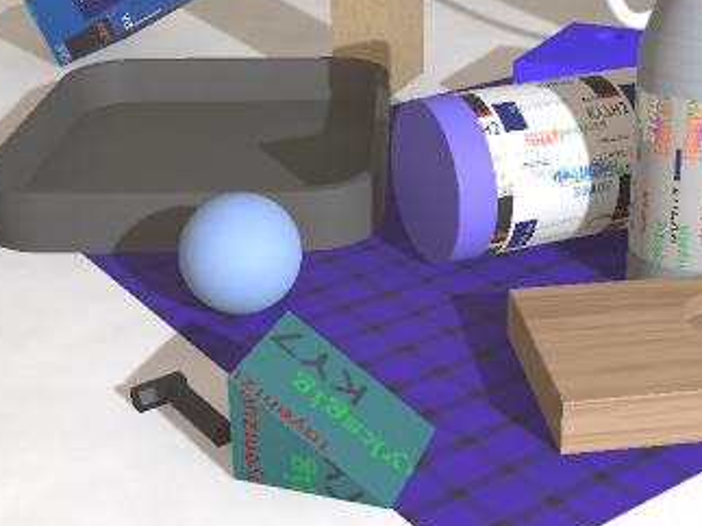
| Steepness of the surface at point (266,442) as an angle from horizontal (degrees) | 90° |
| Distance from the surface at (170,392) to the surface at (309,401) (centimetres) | 5.6 centimeters |
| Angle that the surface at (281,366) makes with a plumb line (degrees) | 55° |
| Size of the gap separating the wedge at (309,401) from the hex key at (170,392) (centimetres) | 0.8 centimeters |
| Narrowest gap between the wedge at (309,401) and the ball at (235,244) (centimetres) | 4.8 centimeters |
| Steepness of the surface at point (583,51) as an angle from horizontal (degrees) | 0° |
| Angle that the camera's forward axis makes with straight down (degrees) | 65° |
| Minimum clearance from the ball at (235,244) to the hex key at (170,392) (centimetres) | 3.8 centimeters |
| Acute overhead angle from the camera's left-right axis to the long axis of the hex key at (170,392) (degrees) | 55° |
